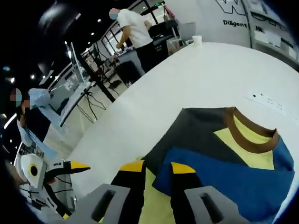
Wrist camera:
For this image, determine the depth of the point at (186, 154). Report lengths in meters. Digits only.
0.159

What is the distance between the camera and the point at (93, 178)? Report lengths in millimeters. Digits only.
211

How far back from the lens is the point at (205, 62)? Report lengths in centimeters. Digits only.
36.1

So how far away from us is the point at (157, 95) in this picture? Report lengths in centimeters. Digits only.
33.1

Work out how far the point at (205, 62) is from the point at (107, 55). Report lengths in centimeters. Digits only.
613.5

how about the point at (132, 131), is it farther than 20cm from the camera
Yep

